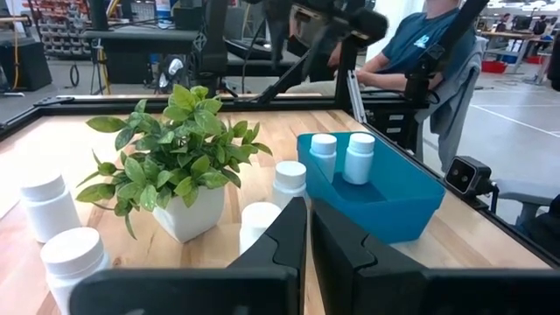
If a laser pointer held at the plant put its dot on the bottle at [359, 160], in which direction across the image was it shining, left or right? right
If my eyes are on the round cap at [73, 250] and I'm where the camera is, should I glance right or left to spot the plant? right
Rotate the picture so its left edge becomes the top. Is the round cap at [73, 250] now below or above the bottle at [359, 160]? above
